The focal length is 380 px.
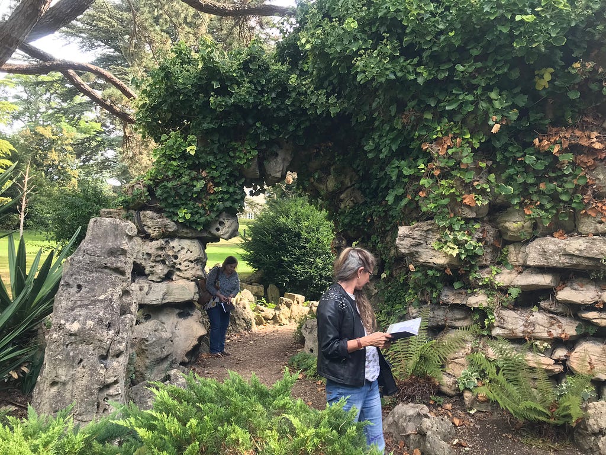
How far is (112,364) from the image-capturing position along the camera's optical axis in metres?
3.25

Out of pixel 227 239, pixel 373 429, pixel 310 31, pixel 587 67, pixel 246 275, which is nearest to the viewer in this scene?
pixel 373 429

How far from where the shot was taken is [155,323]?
578cm

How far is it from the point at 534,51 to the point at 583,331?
313cm

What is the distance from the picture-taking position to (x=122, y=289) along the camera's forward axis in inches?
137

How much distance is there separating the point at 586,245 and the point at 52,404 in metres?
5.33

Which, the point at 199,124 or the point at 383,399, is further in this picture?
the point at 199,124

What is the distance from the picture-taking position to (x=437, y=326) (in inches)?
201

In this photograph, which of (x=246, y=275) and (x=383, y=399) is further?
(x=246, y=275)

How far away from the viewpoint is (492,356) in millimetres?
4438

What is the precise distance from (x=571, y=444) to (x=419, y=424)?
1472 mm

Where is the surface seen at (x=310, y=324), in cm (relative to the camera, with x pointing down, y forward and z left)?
(176, 689, -13)

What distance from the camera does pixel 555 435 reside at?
3.80 metres

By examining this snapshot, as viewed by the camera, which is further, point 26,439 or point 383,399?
point 383,399

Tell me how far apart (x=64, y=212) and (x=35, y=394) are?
19.8 ft

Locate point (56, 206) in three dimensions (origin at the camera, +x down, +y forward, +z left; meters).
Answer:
(-0.46, 8.38, 5.40)

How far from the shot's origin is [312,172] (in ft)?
23.6

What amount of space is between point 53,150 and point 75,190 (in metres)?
8.99

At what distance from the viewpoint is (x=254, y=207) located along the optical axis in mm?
17484

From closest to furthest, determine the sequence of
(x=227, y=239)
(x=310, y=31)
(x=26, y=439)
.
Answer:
(x=26, y=439) → (x=310, y=31) → (x=227, y=239)

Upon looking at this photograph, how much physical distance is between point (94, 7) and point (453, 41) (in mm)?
13657

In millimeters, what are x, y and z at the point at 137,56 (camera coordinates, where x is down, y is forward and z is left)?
(-4319, 9664, 4185)

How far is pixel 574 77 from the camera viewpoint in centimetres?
418
